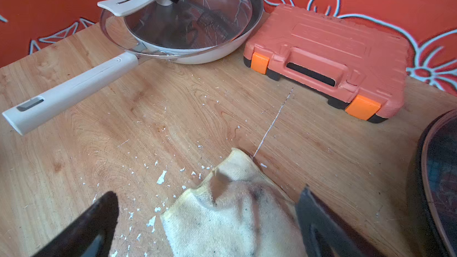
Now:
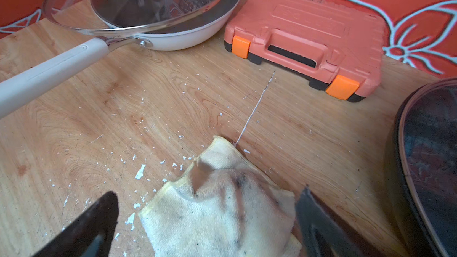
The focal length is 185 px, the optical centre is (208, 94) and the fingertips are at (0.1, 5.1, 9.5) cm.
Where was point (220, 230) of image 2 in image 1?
[236, 240]
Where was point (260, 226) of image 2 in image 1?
[275, 241]
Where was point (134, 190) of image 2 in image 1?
[155, 195]
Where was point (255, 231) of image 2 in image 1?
[270, 245]
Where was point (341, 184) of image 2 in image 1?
[360, 206]
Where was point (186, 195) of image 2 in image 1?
[206, 203]
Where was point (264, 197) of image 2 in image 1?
[281, 212]
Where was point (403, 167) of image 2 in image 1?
[425, 193]
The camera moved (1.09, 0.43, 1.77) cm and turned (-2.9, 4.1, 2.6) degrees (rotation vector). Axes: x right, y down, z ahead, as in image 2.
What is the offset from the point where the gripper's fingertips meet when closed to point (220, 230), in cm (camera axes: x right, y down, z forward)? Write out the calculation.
In image 1: (236, 240)
Lens distortion: small
With the camera's turn undone = (236, 240) rotated by (2.9, -4.1, -2.6) degrees = (228, 223)
Disparity in x = 228 - 220 = 8 px, too small to triangulate
Estimated depth: about 21.5 cm
Right of the camera: about 1.3 cm
Down from the camera: about 14.7 cm
Offset = (right, down, depth) - fingertips = (1.3, 14.7, 21.5) - (0.1, 5.1, 9.5) = (1.2, 9.6, 12.0) cm
Would closing now pinch that exact spot? no
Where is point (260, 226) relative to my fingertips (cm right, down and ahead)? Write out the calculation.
In image 1: (275, 241)
Lens distortion: small
With the camera's turn undone = (275, 241) rotated by (2.9, -4.1, -2.6) degrees = (264, 220)
Disparity in y = 220 - 226 = -6 px, too small to triangulate
Estimated depth: about 21.5 cm
Right of the camera: about 6.0 cm
Down from the camera: about 14.3 cm
Offset = (right, down, depth) - fingertips = (6.0, 14.3, 21.5) - (0.1, 5.1, 9.5) = (5.9, 9.2, 12.0) cm
Would closing now pinch that exact spot? no
